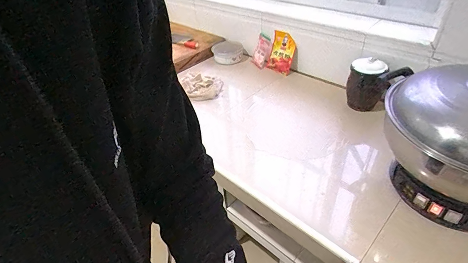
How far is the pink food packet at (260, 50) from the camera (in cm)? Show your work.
Opposite edges: (267, 35), (257, 66)
Physical span ≈ 13.1 cm
Span in the image = sqrt((267 - 257)^2 + (66 - 35)^2) = 33 px
Focal length ≈ 290 px
Distance from the camera = focal length * physical span / span in the image = 290 * 13.1 / 33 = 115.1 cm
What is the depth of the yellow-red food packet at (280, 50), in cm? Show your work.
Opposite edges: (287, 32), (277, 72)
Physical span ≈ 15.4 cm
Span in the image = sqrt((287 - 277)^2 + (72 - 32)^2) = 41 px
Distance from the camera = focal length * physical span / span in the image = 290 * 15.4 / 41 = 108.9 cm
